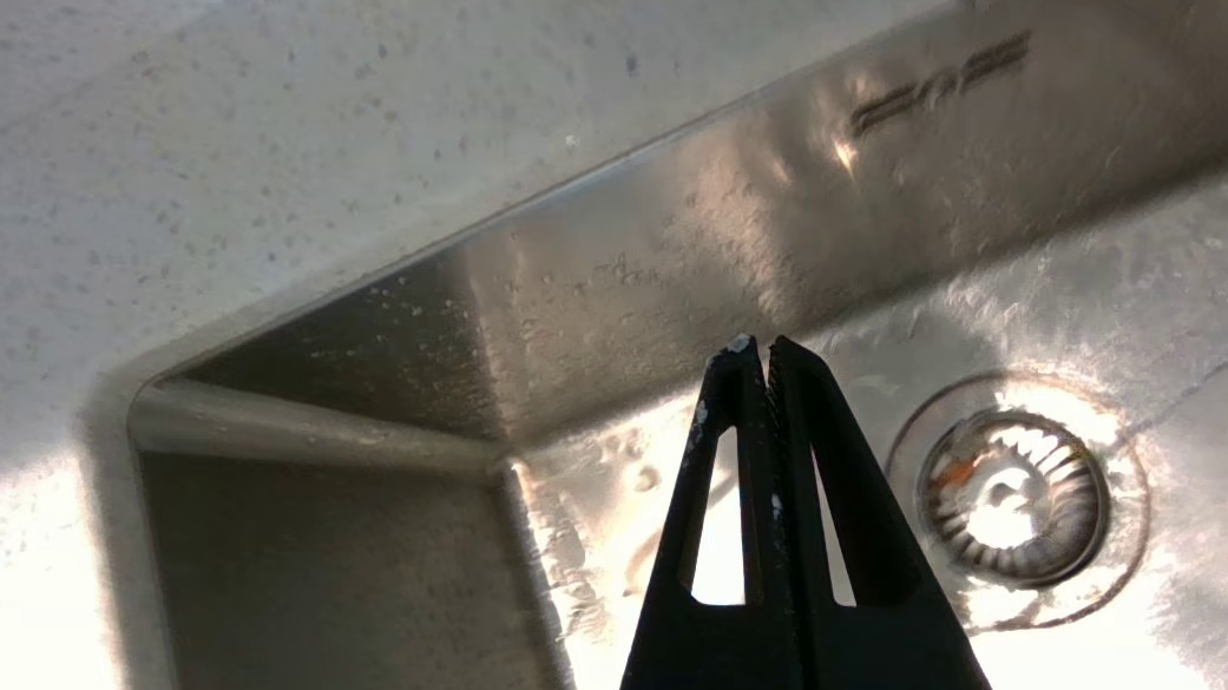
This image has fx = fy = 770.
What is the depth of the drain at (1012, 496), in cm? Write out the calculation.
Real size ~ 8.6 cm
Edges: (924, 470), (1105, 524)
Size in pixels = sqrt((1105 - 924)**2 + (524 - 470)**2) = 189 px
Depth = focal length * real size / size in pixels = 770 * 8.6 / 189 = 35.0 cm
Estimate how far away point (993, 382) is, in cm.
37.6
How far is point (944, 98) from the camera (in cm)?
22.2
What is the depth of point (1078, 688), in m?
0.355
